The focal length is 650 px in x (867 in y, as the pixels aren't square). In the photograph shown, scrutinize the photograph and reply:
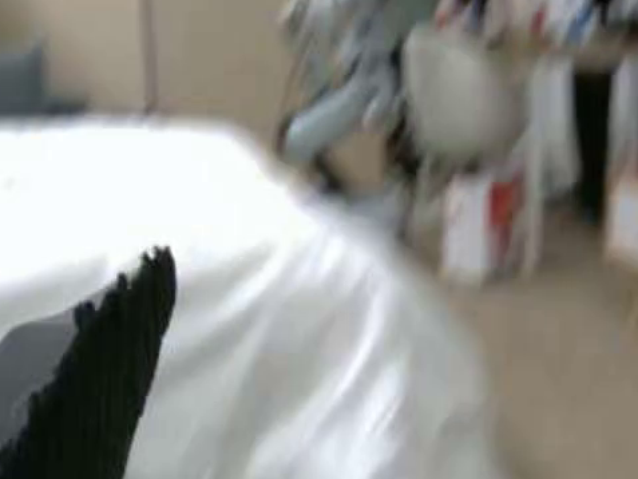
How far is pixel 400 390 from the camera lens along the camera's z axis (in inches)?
19.37

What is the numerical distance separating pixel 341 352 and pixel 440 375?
3.31 inches

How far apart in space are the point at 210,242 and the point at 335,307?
10.5 centimetres

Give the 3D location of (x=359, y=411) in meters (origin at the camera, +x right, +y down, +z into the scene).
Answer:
(0.031, 0.098, 0.486)

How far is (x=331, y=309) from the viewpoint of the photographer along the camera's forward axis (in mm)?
517

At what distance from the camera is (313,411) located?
49.4cm

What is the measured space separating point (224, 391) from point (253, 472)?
0.052m

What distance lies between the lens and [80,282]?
0.513 meters

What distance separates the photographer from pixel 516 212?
2.507 m

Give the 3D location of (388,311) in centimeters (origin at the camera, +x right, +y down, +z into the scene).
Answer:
(5.6, 4.3, 51.3)

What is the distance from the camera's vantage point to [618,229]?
218.0 centimetres

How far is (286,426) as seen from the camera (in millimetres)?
497

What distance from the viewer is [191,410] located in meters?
0.496

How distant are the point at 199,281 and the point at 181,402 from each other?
0.229ft

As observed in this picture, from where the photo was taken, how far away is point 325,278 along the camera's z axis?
0.523m

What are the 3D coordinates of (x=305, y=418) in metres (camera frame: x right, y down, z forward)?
(-0.009, 0.103, 0.494)
